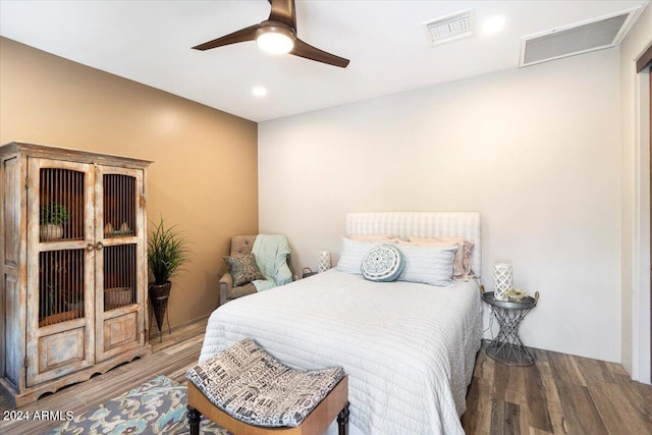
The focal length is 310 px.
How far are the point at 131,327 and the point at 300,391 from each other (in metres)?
2.14

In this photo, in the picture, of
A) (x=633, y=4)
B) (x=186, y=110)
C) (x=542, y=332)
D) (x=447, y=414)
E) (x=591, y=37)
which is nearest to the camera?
(x=447, y=414)

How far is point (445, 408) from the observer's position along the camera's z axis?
4.51 feet

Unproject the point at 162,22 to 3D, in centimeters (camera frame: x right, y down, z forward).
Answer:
(-117, -139, 219)

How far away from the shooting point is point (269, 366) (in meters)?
1.69

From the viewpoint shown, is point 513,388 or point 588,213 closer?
point 513,388

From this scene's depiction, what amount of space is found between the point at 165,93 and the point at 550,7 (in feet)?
11.7

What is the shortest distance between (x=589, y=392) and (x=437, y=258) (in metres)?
1.36

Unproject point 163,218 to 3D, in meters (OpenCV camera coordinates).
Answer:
(-1.80, 0.01, 3.40)

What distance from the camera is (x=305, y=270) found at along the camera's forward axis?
4059 mm

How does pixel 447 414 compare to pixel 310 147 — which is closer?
pixel 447 414

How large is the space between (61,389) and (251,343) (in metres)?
1.73

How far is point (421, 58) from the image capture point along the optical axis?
2.73 m

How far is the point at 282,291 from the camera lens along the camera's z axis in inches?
96.5

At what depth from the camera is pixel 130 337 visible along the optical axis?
277 centimetres

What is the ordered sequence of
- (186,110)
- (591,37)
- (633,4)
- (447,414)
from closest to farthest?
(447,414), (633,4), (591,37), (186,110)

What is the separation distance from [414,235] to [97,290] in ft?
9.71

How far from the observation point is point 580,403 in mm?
2061

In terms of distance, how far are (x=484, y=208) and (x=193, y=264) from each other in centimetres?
334

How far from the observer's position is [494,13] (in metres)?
2.12

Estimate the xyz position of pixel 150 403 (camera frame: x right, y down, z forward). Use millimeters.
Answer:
(-1226, 1300, 2139)

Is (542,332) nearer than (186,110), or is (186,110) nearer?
(542,332)

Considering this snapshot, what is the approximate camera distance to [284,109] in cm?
405
